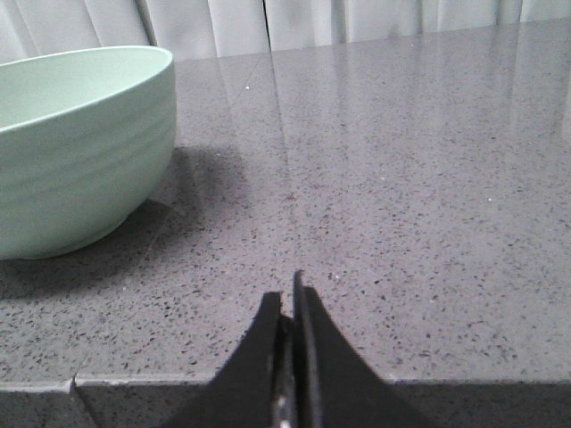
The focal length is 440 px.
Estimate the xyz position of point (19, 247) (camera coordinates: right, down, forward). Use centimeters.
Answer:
(-13.8, 2.3, 23.2)

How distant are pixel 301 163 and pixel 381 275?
0.146m

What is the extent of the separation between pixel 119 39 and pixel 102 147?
0.607 meters

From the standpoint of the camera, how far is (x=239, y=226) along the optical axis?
27.7cm

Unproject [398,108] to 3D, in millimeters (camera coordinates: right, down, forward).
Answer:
(111, -92, 423)

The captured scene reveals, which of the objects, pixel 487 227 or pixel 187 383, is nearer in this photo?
pixel 187 383

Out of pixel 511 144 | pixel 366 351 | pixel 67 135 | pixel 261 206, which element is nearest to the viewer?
pixel 366 351

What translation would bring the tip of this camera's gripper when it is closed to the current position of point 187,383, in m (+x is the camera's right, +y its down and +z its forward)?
(-0.042, 0.042, 0.066)

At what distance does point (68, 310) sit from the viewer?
228mm

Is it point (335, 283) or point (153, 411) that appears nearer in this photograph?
point (153, 411)

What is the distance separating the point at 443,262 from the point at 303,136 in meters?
0.202

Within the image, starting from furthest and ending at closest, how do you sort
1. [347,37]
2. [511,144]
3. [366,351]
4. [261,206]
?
[347,37] → [511,144] → [261,206] → [366,351]

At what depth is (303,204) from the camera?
290 millimetres

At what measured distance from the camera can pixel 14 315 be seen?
0.231 meters

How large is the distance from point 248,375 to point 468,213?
0.709 ft

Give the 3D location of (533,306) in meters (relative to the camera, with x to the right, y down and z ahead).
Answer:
(0.108, 0.044, 0.191)

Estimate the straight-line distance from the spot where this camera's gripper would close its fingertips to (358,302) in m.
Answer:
0.097

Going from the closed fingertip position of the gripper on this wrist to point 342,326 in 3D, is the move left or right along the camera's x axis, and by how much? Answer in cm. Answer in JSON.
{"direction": "right", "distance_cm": 2.3}

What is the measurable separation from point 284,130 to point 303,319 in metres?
0.331

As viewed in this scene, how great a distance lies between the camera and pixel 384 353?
18.0 cm

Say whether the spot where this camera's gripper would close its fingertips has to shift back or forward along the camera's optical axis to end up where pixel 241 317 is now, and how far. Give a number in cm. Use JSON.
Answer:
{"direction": "forward", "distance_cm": 9.2}

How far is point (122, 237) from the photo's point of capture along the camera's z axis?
0.928 ft

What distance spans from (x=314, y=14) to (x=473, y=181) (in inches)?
19.81

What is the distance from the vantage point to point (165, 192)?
0.333 meters

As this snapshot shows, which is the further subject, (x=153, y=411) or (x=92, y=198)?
(x=92, y=198)

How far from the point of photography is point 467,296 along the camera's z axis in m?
0.201

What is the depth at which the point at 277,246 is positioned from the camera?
0.830 feet
